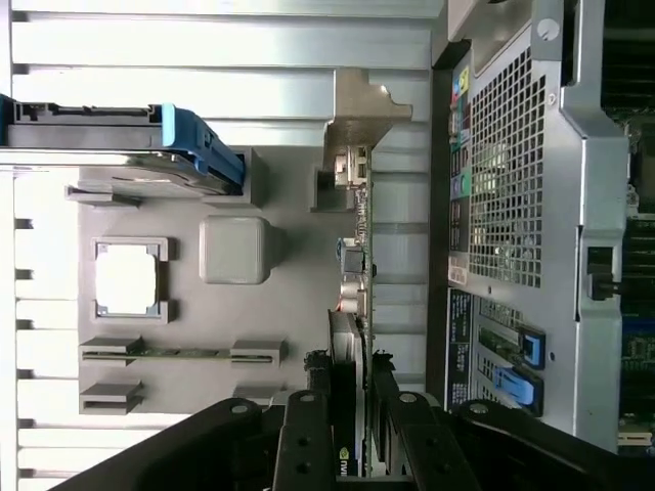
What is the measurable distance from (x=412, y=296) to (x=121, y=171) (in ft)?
0.730

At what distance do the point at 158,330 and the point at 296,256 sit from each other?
4.84 inches

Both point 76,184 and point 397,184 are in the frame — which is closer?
point 76,184

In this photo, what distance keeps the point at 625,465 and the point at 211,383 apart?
0.286m

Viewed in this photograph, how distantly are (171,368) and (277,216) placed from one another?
146 millimetres

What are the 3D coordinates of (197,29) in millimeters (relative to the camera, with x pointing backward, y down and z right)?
(-312, -173, -101)

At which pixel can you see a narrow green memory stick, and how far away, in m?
[155,353], 0.301 m

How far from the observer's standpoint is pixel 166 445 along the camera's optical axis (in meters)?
0.084

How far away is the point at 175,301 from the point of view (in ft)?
1.025

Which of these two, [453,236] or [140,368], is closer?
[453,236]

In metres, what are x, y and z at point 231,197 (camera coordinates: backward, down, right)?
(-0.274, -0.036, -0.064)

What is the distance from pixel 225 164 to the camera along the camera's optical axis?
22.6cm

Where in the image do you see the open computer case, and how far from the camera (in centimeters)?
[512, 183], 20.2 centimeters

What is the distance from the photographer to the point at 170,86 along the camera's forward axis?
12.35 inches

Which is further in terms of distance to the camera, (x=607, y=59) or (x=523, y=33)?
(x=607, y=59)

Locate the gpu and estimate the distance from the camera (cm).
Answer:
(353, 318), 15.2 cm

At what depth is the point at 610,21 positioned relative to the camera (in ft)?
0.914

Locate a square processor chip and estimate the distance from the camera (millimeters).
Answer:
[127, 279], 297 millimeters

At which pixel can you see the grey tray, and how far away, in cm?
[291, 205], 31.1 cm

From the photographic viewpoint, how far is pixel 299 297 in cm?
31.3

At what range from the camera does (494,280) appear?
0.221 m

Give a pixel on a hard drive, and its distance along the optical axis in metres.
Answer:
[102, 133], 0.157 metres

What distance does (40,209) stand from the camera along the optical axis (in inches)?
12.55
